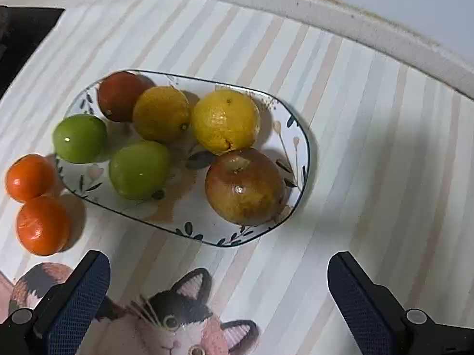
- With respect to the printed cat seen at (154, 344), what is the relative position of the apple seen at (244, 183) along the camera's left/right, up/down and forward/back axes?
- 8.4 cm right; 16.1 cm up; 2.9 cm back
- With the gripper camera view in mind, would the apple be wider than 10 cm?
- No
